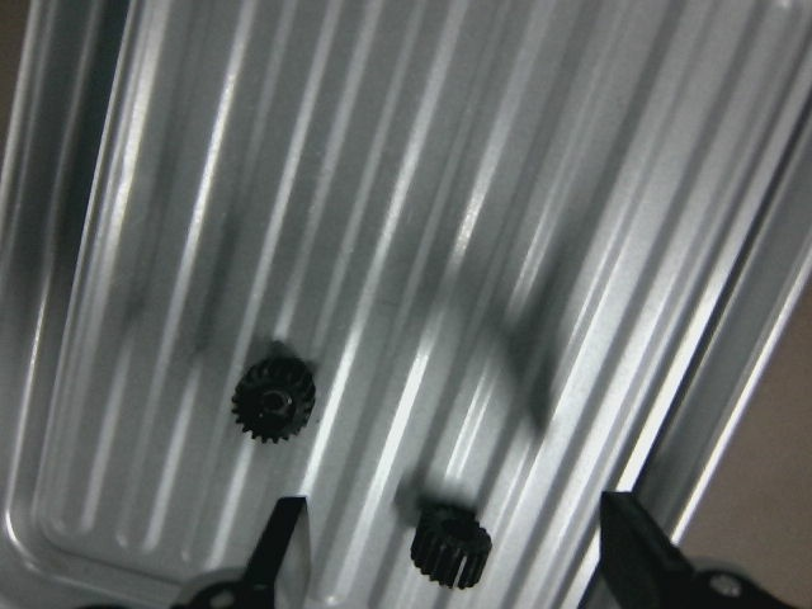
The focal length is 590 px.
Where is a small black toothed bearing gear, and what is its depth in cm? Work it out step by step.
Pixel: (274, 396)
Opposite edges: (255, 436), (294, 358)
Span in the image = √((294 − 255)² + (436 − 358)²) = 87 px
Actual span ≈ 2.3 cm
Distance = focal length × actual span / span in the image = 590 × 2.3 / 87 = 15.6 cm
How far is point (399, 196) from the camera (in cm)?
15.6
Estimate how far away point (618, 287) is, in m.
0.162
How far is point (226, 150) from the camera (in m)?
0.153
